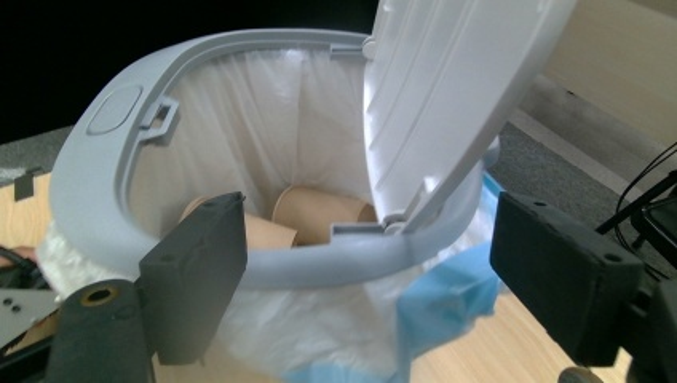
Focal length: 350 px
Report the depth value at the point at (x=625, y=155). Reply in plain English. The point at (x=625, y=155) is at a depth of 1520 millimeters.
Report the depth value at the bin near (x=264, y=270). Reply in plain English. The bin near (x=264, y=270) is at a depth of 130 millimeters.
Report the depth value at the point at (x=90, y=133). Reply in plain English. The point at (x=90, y=133) is at a depth of 173 millimeters.
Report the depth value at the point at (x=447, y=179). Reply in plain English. The point at (x=447, y=179) is at a depth of 122 millimeters.
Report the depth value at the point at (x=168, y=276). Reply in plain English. The point at (x=168, y=276) is at a depth of 64 millimeters.
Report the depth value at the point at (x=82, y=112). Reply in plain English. The point at (x=82, y=112) is at a depth of 1318 millimeters.
